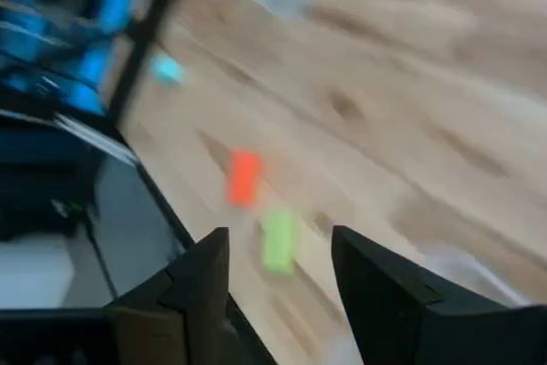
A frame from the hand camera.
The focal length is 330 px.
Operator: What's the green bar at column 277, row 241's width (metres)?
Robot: 0.040 meters
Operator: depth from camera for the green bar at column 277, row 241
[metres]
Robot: 0.348 meters
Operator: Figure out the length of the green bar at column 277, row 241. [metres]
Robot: 0.070 meters
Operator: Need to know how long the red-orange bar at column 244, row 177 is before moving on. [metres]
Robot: 0.066 meters
